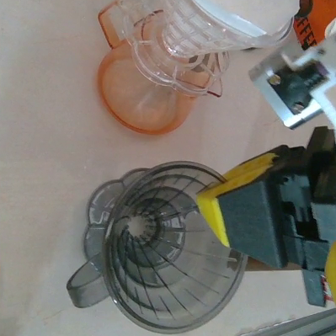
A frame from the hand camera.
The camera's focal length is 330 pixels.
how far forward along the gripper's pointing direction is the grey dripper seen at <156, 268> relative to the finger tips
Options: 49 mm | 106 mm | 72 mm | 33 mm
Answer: 106 mm
